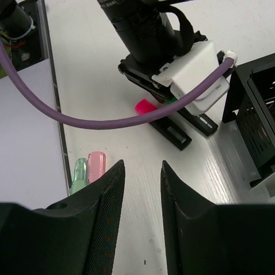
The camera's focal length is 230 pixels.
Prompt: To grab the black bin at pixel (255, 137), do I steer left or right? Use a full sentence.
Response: In the photo, the black bin at pixel (255, 137) is found to the right of the gripper.

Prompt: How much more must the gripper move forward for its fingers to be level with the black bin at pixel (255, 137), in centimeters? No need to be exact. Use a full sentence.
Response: Along the gripper's pointing direction, the black bin at pixel (255, 137) lies ahead of the fingertips by 8 cm.

